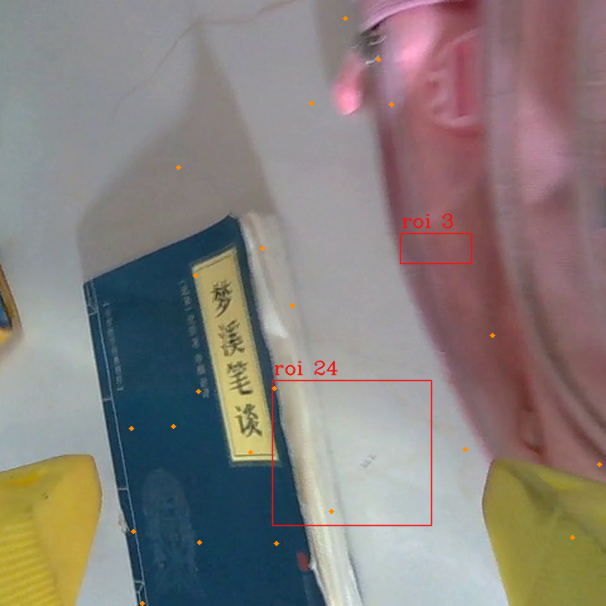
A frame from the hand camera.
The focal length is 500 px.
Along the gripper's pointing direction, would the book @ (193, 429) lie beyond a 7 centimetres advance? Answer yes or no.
yes
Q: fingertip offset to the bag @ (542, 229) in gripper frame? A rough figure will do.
right by 7 centimetres, up by 3 centimetres, forward by 6 centimetres
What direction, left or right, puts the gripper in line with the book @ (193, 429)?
left
